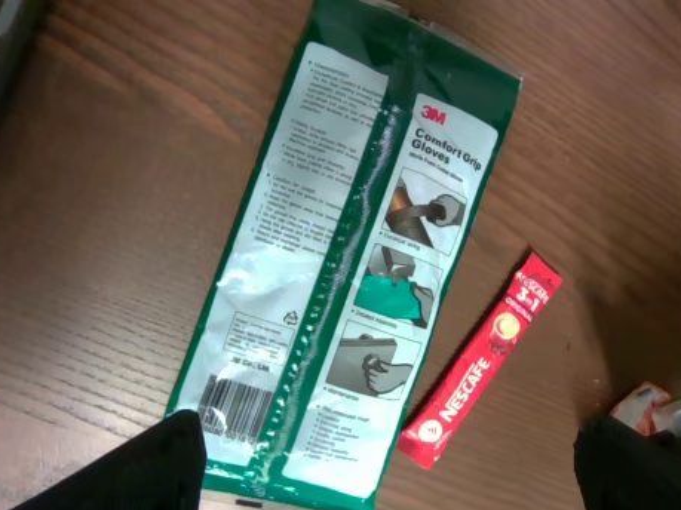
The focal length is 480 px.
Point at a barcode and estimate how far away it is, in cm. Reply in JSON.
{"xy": [232, 405], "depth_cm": 26.8}
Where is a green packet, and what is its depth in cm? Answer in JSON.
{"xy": [393, 110], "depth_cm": 28.3}
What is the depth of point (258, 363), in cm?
27.1
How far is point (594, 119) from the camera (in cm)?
33.9
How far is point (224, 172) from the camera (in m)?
0.273
